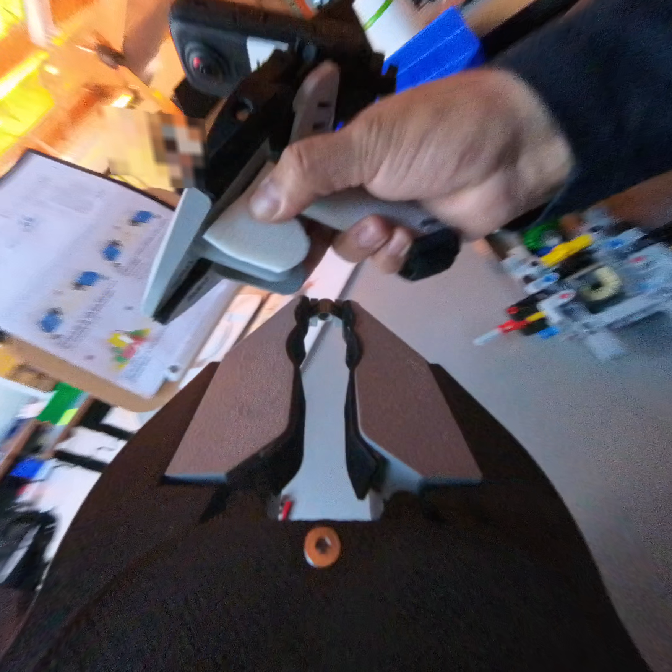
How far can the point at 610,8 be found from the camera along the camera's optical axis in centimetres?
11.3

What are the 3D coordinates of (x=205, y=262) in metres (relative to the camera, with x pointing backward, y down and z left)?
(-0.158, -0.039, 0.069)

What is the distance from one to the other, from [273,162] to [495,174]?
0.331 feet

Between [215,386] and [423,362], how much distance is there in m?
0.062

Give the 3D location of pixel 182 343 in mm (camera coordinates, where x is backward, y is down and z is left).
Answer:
(-454, 11, 230)

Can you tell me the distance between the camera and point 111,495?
6.0 centimetres

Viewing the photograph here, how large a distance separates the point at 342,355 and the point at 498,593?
0.880ft

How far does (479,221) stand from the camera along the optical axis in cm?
14.7

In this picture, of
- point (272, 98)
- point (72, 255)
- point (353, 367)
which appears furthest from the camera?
point (72, 255)

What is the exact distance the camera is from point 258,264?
5.50 inches

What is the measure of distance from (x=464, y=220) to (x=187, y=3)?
0.609ft

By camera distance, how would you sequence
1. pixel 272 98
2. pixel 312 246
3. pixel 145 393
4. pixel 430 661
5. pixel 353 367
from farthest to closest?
pixel 145 393 → pixel 312 246 → pixel 272 98 → pixel 353 367 → pixel 430 661

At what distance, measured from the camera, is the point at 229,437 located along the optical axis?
7.1 centimetres

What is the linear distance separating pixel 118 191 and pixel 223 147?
1.706 ft

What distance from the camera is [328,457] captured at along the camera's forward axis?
0.829ft

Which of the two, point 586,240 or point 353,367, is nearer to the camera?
point 353,367

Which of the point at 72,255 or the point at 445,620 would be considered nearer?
the point at 445,620

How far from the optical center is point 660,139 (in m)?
0.122

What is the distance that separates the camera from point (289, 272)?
0.476 feet

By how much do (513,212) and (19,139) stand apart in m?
6.867

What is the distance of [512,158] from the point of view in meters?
0.126

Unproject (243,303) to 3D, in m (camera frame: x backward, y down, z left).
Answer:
(-0.630, -0.069, 0.192)

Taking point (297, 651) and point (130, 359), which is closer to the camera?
point (297, 651)
